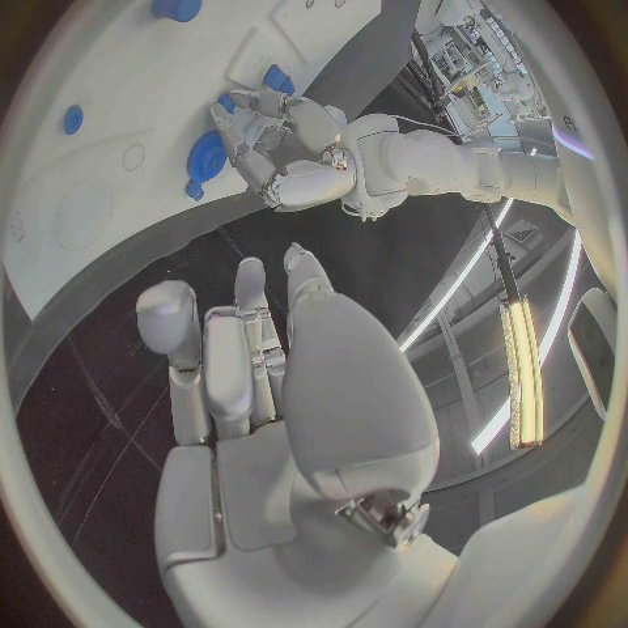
- Which is nearer to the camera, would you say: the point at <427, 346> or the point at <228, 212>?
- Between the point at <427, 346> and the point at <228, 212>, the one that comes first in depth is the point at <228, 212>.
- From where the camera is, is the point at <450, 315> the more distant one compared to the round blue knob near <203, 156>? Yes or no?
- yes
- Where along the depth axis is the point at <441, 382>, counting from the camera?
- The camera sees the point at <441, 382> at a depth of 1.98 meters.
- depth from camera for the point at <213, 196>
- In this image, the depth of the point at <213, 196> is roughly 0.26 meters.
- Who's closer to the camera, the point at <406, 223> or the point at <429, 338>?
- In this photo, of the point at <406, 223> and the point at <429, 338>, the one closer to the camera is the point at <406, 223>.
- how far away is the round blue knob near <203, 156> from the point at <441, 382>
- In the real scene, the point at <441, 382> and the round blue knob near <203, 156> are separated by 2.85 meters, point to point.
